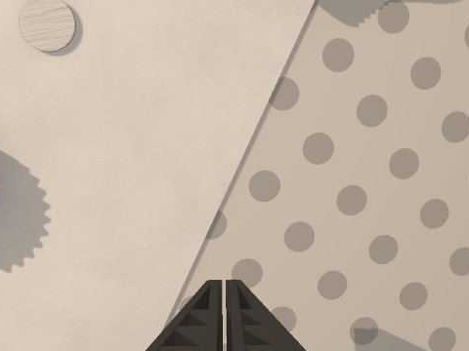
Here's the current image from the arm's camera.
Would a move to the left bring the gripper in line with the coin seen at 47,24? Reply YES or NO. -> YES
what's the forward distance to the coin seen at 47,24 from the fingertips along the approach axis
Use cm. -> The axial distance from the jaws to the coin seen at 47,24 is 3.3 cm.
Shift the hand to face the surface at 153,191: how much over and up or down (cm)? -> Getting the TCP in line with the surface at 153,191 takes 2.7 cm left and 2.8 cm up.
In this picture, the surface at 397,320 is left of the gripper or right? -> Horizontally, the surface at 397,320 is offset from the gripper to the right.
